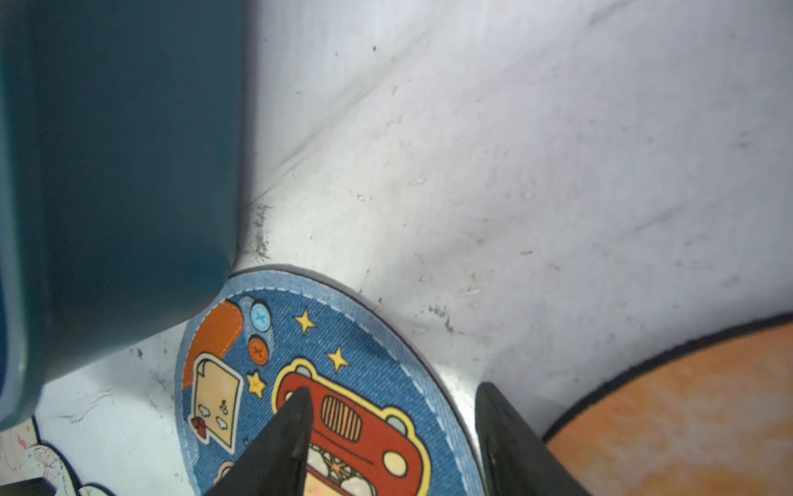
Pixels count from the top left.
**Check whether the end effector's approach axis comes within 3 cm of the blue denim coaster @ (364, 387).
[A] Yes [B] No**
[A]

